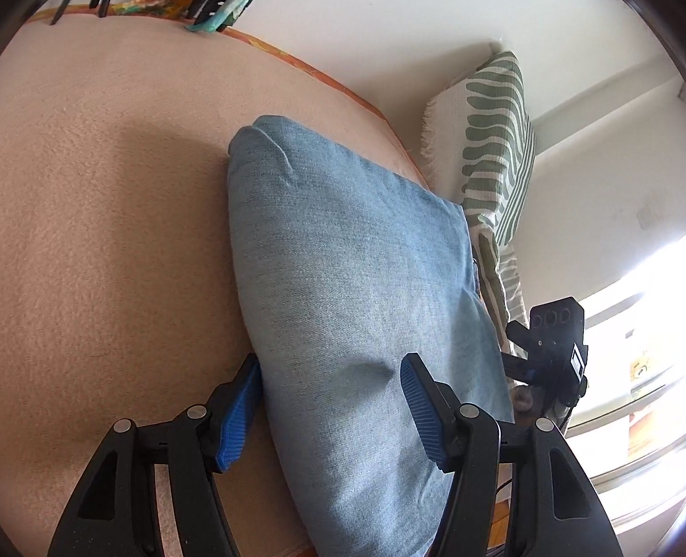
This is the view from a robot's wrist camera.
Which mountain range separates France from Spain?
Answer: The Pyrenees
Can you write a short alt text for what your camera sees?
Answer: A robot gripper reaches toward folded blue fabric on a tan surface, with a patterned cushion behind it.
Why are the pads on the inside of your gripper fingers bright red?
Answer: They aren't red; the pads on the inside of my fingers are blue.
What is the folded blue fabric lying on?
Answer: A tan, soft-looking surface
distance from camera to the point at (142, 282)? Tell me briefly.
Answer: About 9.4 centimetres from the camera.
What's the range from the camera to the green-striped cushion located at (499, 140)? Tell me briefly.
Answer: About 49.1 centimetres.
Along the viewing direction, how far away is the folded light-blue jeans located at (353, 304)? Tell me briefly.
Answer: Looks like 12.2 centimetres.
